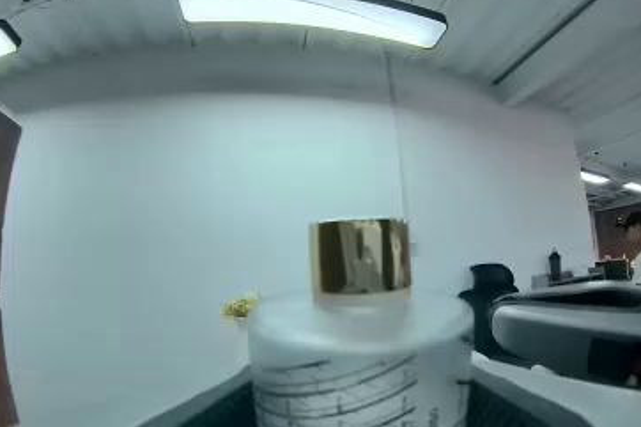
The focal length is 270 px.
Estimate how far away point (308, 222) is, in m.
1.380
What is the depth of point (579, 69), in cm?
166.7
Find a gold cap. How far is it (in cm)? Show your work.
Location: (355, 257)
Opposite edges: (358, 219), (361, 292)
Span in pixels = √((361 − 358)² + (292 − 219)²) = 73 px
Physical span ≈ 2.0 cm
Distance = focal length × physical span / span in pixels = 270 × 2.0 / 73 = 7.4 cm
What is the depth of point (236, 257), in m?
1.255
